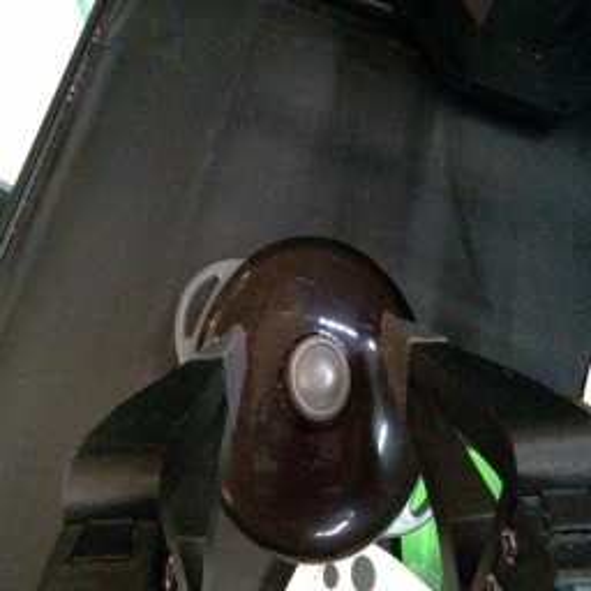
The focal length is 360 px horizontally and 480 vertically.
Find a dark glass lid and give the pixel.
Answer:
(317, 416)

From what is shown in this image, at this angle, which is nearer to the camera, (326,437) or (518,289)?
(326,437)

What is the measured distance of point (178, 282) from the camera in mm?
243

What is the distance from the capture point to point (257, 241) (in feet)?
0.842

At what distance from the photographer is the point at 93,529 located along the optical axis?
70 millimetres

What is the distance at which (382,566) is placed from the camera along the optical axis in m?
0.184

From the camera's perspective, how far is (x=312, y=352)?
14.7 cm

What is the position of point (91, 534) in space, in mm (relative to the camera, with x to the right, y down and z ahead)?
(-40, 35, 70)

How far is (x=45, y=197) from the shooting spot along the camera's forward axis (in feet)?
0.828

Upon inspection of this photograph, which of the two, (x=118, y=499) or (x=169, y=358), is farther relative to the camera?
(x=169, y=358)

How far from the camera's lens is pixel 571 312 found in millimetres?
262

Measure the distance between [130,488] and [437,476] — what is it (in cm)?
8.4

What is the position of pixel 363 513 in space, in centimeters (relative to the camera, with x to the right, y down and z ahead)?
(2.9, 6.8, 15.1)

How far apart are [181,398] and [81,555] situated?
0.105 feet

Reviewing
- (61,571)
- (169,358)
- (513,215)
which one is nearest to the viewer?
(61,571)

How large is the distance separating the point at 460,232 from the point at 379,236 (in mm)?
64

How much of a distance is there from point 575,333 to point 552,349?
2.2cm

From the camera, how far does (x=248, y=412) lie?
6.04 inches
